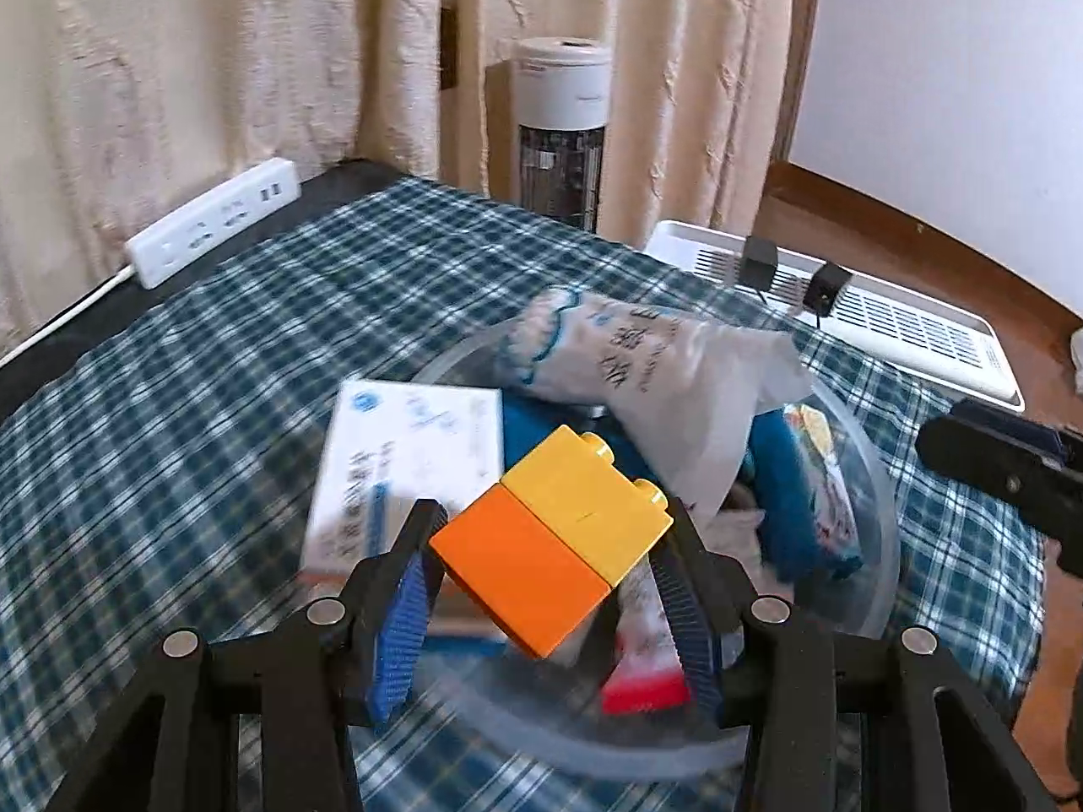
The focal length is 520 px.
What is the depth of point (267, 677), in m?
0.058
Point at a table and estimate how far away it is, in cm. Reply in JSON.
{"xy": [127, 543], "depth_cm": 19.1}
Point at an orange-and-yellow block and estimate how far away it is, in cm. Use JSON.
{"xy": [558, 534], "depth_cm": 9.8}
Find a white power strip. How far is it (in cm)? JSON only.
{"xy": [216, 222], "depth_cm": 39.0}
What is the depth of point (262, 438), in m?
0.246
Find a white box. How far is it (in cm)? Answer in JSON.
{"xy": [406, 458], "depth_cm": 17.3}
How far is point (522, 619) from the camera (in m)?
0.088
